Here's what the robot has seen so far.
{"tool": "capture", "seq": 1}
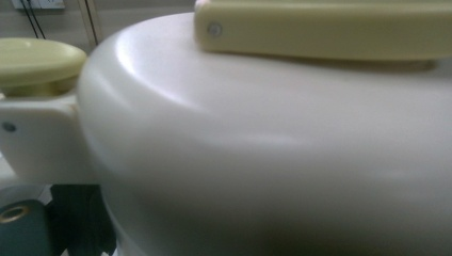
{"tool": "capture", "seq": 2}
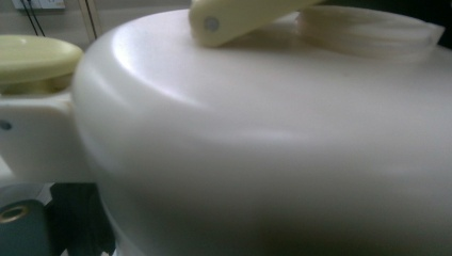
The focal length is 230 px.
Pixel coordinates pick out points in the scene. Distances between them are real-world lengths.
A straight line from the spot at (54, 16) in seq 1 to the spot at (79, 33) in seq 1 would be 11.2 centimetres long.
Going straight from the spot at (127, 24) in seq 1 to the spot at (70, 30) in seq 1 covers 26.2 centimetres.
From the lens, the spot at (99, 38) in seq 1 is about 116.4 centimetres away.
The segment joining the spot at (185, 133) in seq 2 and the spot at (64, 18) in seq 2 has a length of 132.6 centimetres.
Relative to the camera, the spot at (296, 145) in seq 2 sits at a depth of 4.0 centimetres.
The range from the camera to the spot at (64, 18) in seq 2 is 103.9 centimetres.
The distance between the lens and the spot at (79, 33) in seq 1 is 109.9 centimetres.
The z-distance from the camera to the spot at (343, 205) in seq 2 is 3.7 centimetres.
